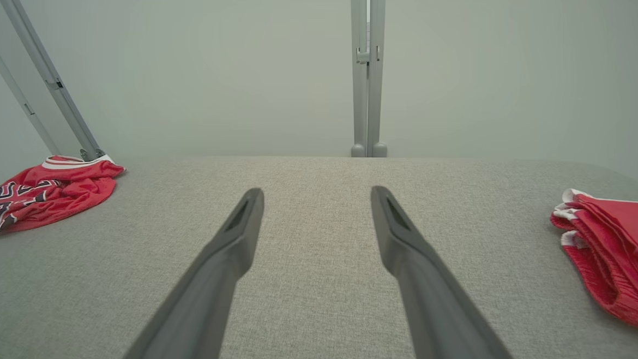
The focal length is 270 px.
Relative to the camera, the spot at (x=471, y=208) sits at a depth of 13.2 inches.
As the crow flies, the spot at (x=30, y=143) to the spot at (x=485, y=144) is 50.7 inches.
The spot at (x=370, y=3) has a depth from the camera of 22.7 inches.
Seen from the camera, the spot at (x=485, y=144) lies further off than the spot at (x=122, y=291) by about 17.3 inches.
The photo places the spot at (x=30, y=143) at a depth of 28.4 inches.
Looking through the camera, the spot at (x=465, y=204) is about 13.3 inches away.
